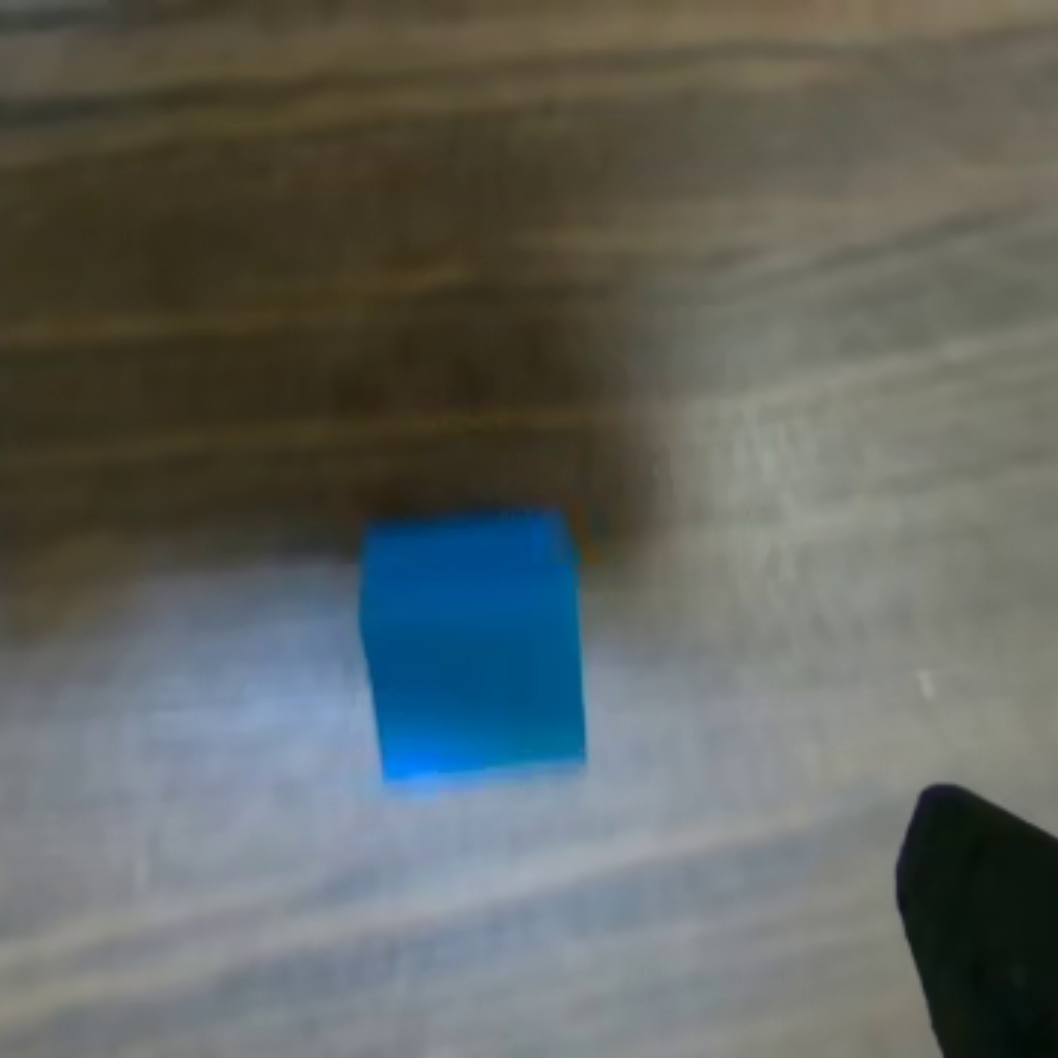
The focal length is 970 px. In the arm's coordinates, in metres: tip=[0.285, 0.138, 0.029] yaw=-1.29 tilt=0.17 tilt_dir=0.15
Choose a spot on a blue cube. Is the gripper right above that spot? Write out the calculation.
Blue cube: pixel (474, 648)
Where the gripper would land: (434, 736)
Gap right in the picture ≈ 0.005 m
Gap up in the picture ≈ 0.012 m
Picture right, in the arm's axes = (cos(yaw), sin(yaw)) = (cos(-1.29), sin(-1.29)) = (0.277, -0.961)
Picture up, in the arm's axes = (-sin(yaw), cos(yaw)) = (0.961, 0.277)
Move = gap right · picture right + gap up · picture up = 0.005 · (0.277, -0.961) + 0.012 · (0.961, 0.277) = (0.013, -0.001) m
Target = tip + move = (0.285, 0.138) + (0.013, -0.001) = (0.298, 0.137) m
Distance to move = √(0.013² + (-0.001)²) = 0.013 m
Lined up (within 0.02 m)? 0.013 < 0.02, so yes
